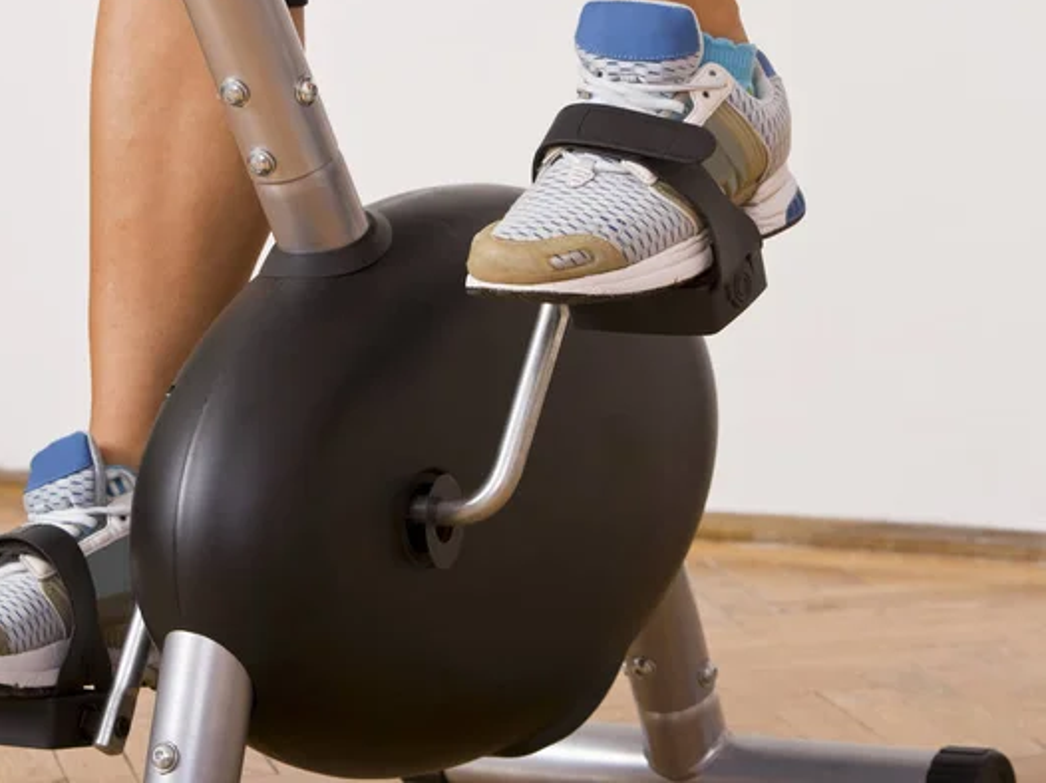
The shoe sole at <665, 263> — depth in feet? 6.5
Out of the spot at pixel <189, 295> and the black plastic housing, which one is the farther away? spot at pixel <189, 295>
Report the depth value at the spot at pixel <0, 563>. (Unit: feet) 7.2
